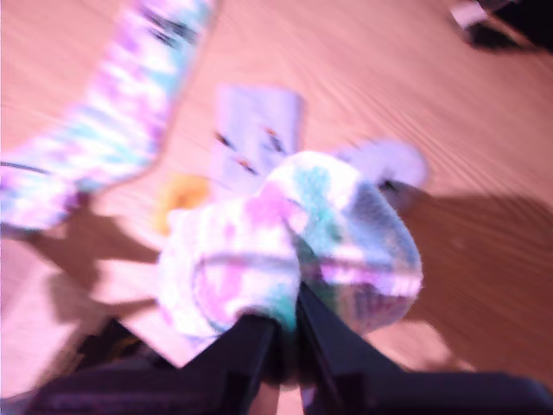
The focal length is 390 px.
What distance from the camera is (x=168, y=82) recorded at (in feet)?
1.241

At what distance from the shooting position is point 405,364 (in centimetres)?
34.6

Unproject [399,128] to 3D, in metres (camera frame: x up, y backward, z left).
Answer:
(0.076, -0.367, -0.110)

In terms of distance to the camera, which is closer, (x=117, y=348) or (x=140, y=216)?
(x=140, y=216)

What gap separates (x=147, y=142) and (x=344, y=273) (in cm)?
30.0

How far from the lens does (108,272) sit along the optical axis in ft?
1.228

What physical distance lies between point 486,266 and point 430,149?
0.116m

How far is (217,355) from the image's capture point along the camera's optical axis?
0.083 m

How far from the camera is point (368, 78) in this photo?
0.374m

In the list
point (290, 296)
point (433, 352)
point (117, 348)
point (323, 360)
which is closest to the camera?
point (323, 360)

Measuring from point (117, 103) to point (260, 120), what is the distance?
0.140 metres

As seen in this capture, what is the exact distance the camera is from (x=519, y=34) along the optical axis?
1.191 feet

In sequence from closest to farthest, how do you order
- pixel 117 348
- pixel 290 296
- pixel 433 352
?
pixel 290 296, pixel 433 352, pixel 117 348

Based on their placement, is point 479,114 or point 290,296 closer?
point 290,296

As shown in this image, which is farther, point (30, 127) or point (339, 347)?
point (30, 127)

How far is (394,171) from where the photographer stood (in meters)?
0.363

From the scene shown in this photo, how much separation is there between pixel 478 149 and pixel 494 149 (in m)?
0.014

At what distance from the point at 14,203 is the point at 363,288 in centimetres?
36.0

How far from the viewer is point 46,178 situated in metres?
0.370

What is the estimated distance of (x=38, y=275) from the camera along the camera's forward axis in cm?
116.9

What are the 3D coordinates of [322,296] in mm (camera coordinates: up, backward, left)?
(-27, -122, -13)

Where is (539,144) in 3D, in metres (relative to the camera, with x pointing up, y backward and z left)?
(0.059, -0.357, -0.234)

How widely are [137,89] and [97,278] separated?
7.29 inches
